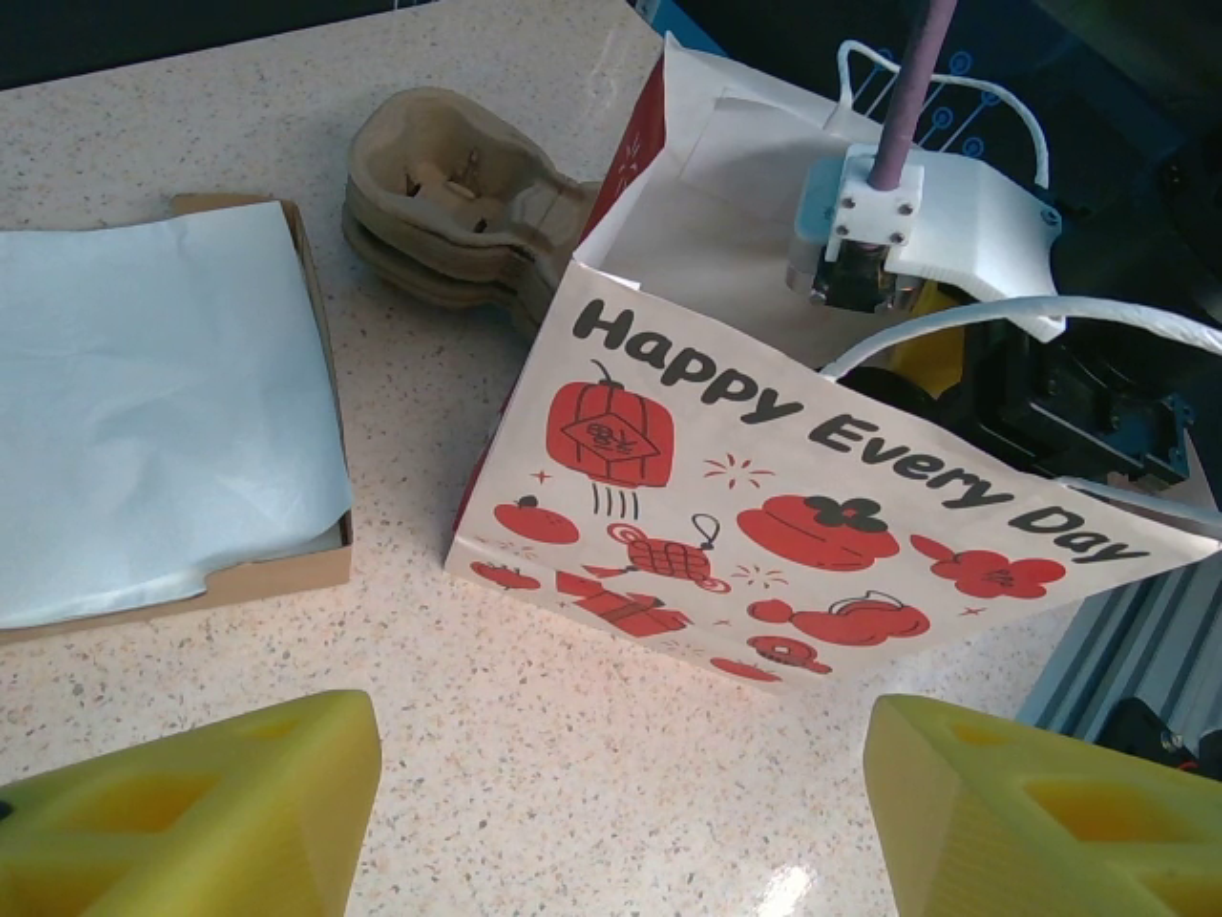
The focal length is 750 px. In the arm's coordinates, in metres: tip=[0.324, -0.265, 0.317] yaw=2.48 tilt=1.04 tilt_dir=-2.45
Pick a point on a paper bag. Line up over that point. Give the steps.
Paper bag: at (764, 497)
Where the gripper would land: (395, 838)
Offset right in the image ≈ 0.089 m
Offset up in the image ≈ 0.100 m
Image right, in the arm's axes = (cos(yaw), sin(yaw)) = (cos(2.48), sin(2.48)) = (-0.789, 0.614)
Image up, in the arm's axes = (-sin(yaw), cos(yaw)) = (-0.614, -0.789)
Move = offset right × image right + offset up × image up = 0.089 × (-0.789, 0.614) + 0.100 × (-0.614, -0.789) = (-0.132, -0.024) m
Target = tip + move = (0.324, -0.265) + (-0.132, -0.024) = (0.192, -0.289) m
Length of the move = √((-0.132)² + (-0.024)²) = 0.134 m
Lined up before the move (within 0.02 m)? 0.134 ≥ 0.02, so no
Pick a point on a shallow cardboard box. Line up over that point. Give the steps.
Shallow cardboard box: at (321, 383)
Where the gripper would land: (395, 838)
Offset right in the image ≈ -0.074 m
Offset up in the image ≈ 0.207 m
Image right, in the arm's axes = (cos(yaw), sin(yaw)) = (cos(2.48), sin(2.48)) = (-0.789, 0.614)
Image up, in the arm's axes = (-sin(yaw), cos(yaw)) = (-0.614, -0.789)
Move = offset right × image right + offset up × image up = -0.074 × (-0.789, 0.614) + 0.207 × (-0.614, -0.789) = (-0.069, -0.209) m
Target = tip + move = (0.324, -0.265) + (-0.069, -0.209) = (0.255, -0.474) m
Length of the move = √((-0.069)² + (-0.209)²) = 0.220 m
Lined up before the move (within 0.02 m)? 0.220 ≥ 0.02, so no
